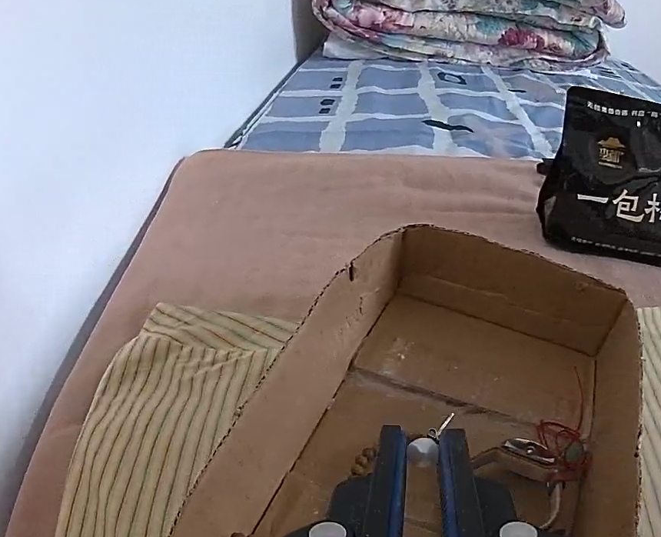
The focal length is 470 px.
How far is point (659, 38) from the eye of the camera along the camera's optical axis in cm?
124.4

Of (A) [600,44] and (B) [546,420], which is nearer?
(B) [546,420]

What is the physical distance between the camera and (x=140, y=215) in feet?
1.498

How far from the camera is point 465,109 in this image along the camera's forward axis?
71.9 cm

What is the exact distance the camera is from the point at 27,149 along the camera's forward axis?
283mm

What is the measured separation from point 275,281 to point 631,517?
29.8 cm

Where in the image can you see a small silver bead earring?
[421, 448]

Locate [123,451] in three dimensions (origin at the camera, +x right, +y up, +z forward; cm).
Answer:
(-12.9, -10.4, 25.2)

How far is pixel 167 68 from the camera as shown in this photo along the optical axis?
478 millimetres

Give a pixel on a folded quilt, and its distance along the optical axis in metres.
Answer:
(463, 2), 0.940 metres

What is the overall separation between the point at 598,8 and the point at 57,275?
1.141 metres

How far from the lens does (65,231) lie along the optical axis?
0.339 m

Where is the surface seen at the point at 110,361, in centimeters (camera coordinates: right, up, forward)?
(-16.3, -6.1, 31.5)

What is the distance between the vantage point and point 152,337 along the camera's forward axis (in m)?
0.318

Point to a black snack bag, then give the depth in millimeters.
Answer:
(656, 191), 353 millimeters

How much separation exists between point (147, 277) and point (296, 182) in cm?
19.0

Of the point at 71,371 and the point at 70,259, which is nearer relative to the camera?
the point at 71,371

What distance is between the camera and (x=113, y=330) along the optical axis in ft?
1.115

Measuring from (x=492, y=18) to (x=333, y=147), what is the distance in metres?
0.657

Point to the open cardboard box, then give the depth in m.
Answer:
(617,329), 0.258 m

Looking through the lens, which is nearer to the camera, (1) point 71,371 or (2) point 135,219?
(1) point 71,371
